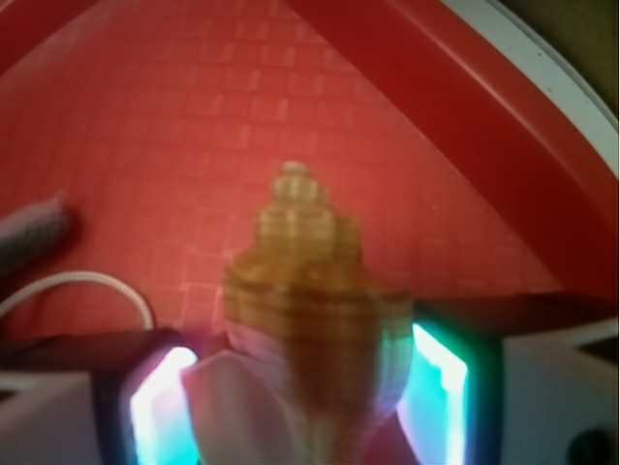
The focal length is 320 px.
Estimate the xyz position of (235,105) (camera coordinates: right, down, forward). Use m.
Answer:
(-0.015, -0.033, 0.080)

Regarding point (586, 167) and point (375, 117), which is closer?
point (586, 167)

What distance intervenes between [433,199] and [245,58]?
60 millimetres

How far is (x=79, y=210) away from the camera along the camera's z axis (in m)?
0.07

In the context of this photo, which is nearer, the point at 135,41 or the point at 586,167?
the point at 586,167

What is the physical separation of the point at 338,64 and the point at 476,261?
0.06m

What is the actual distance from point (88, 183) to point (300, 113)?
5.5cm

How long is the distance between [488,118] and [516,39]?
1.99 inches

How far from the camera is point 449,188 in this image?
0.07m

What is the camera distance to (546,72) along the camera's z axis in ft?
0.28

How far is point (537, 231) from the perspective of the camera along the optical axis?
67 millimetres

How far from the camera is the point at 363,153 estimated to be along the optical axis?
0.252ft

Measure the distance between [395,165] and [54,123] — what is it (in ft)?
0.29

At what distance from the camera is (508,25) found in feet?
0.29

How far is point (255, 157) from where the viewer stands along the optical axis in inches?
3.02

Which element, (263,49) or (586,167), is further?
(263,49)

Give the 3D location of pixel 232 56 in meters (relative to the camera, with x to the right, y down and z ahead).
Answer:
(-0.017, -0.048, 0.083)

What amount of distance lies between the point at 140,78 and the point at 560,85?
4.64 inches

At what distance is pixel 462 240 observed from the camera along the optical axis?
0.07 metres

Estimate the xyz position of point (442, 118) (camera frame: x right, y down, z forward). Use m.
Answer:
(0.034, -0.027, 0.071)

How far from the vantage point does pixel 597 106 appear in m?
0.08
